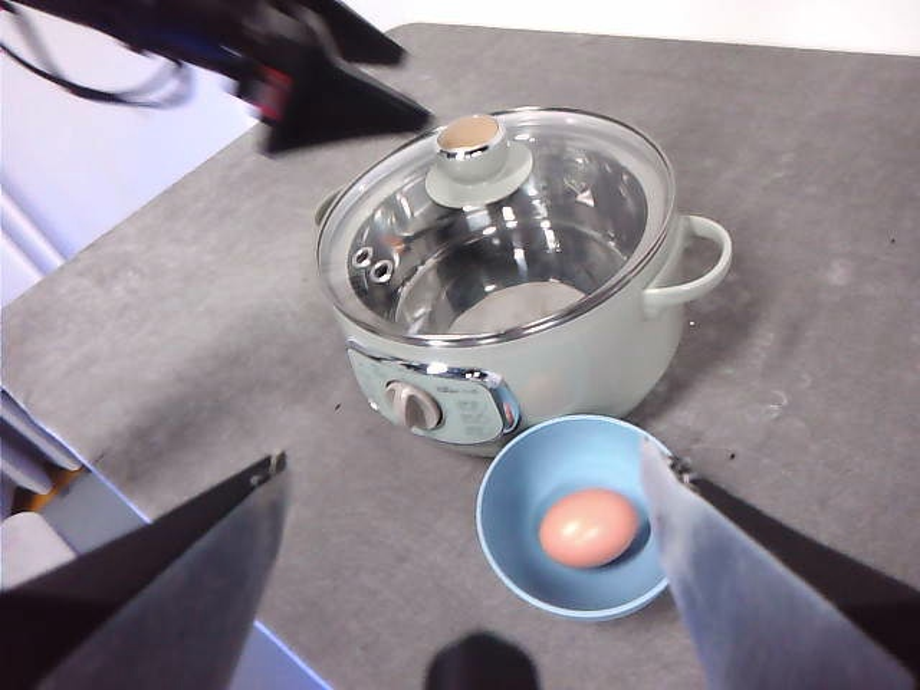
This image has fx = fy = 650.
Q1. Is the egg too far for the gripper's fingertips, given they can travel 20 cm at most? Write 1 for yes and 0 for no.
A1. 1

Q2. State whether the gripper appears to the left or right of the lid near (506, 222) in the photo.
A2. left

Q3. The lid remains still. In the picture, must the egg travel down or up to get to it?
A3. up

